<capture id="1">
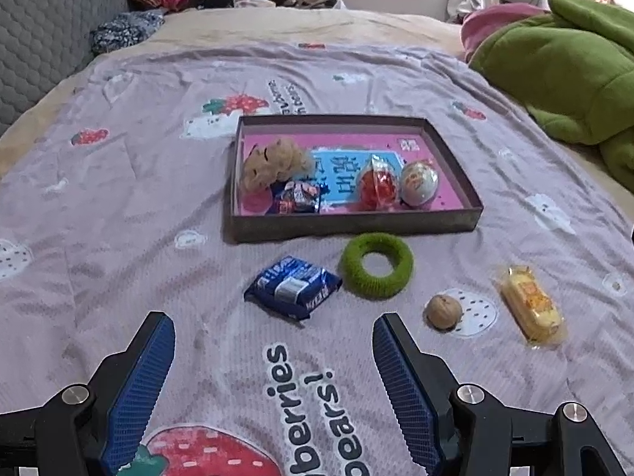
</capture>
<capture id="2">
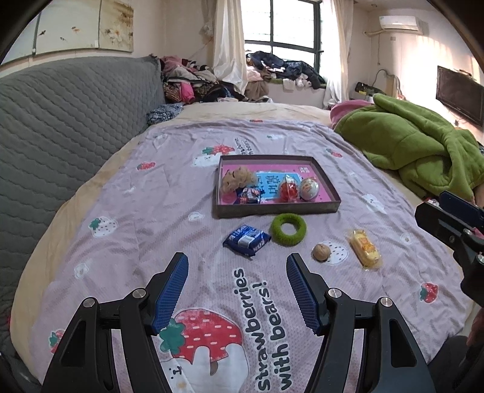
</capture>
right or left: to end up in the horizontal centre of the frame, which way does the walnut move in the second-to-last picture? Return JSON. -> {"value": "left"}
